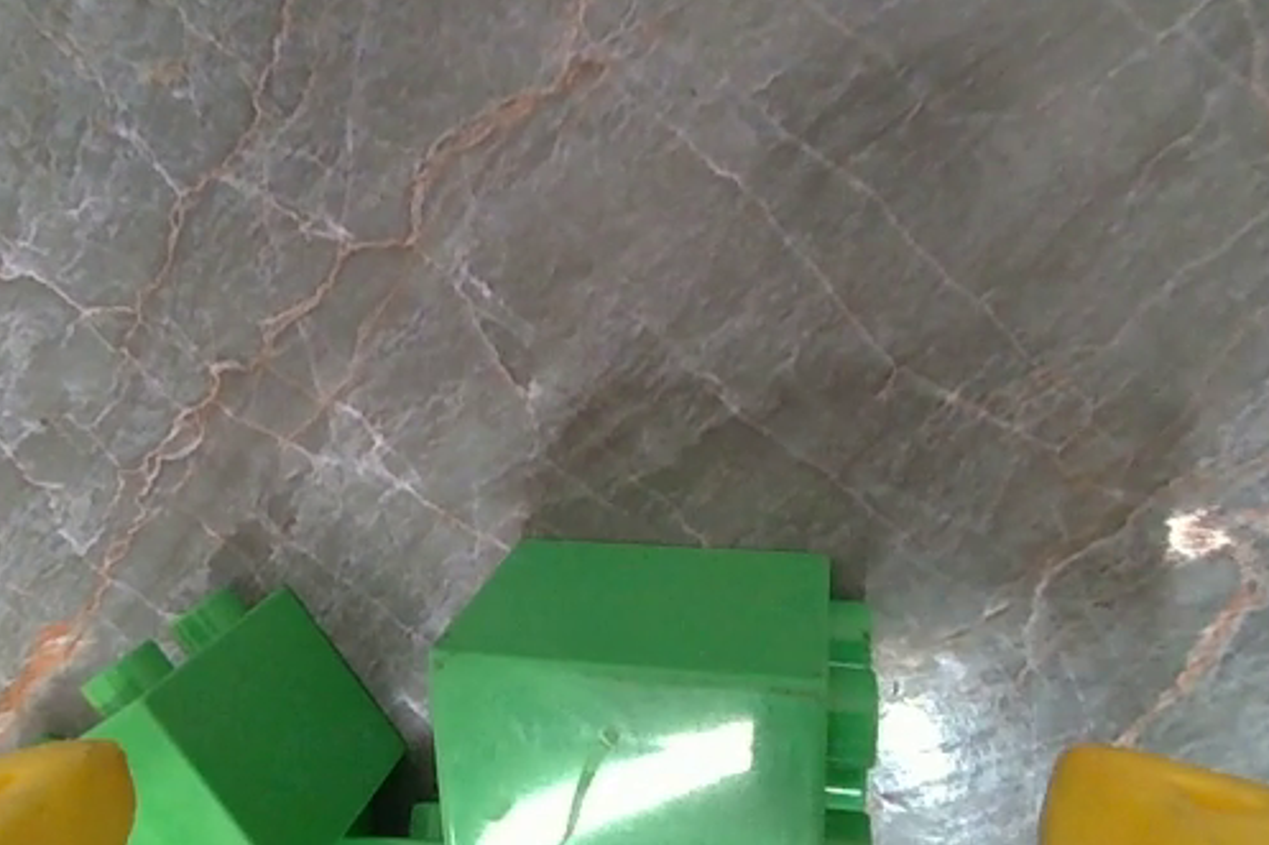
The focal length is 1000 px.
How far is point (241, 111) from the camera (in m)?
0.121
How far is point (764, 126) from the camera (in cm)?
10.8
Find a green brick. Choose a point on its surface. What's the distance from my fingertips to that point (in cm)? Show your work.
Where the fingertips would meet: pixel (591, 793), depth ≈ 9.3 cm
Green brick: pixel (654, 713), depth ≈ 9.4 cm
Ahead = object depth − fingertip depth = 9.4 − 9.3 = 0.1 cm
Right of the fingertips ≈ 0.6 cm
Down from the fingertips ≈ -0.7 cm
Distance = √(ahead² + right² + down²) = √(0.1² + 0.6² + (-0.7)²) = 0.9 cm
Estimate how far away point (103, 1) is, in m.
0.122
